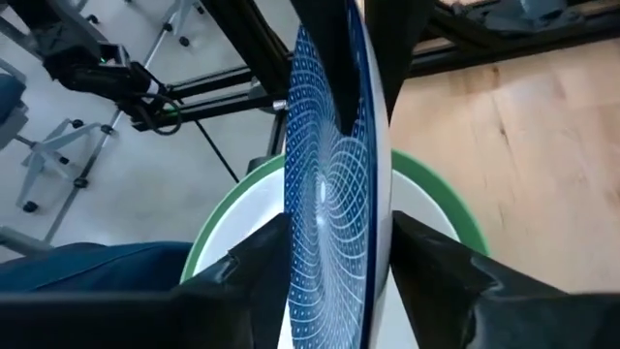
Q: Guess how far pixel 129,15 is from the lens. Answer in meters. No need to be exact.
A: I'd say 2.86 meters.
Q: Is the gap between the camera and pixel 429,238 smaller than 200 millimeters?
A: Yes.
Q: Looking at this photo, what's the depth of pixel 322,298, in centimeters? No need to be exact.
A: The depth is 13 centimeters.
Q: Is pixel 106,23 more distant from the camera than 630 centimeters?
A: No.
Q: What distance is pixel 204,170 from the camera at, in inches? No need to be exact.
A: Pixel 204,170 sits about 58 inches away.
